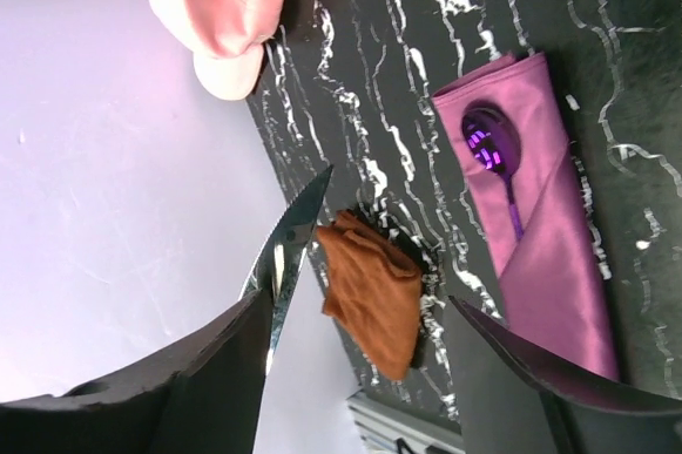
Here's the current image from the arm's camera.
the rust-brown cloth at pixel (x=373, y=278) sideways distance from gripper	right by 2 cm
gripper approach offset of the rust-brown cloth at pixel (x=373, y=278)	22 cm
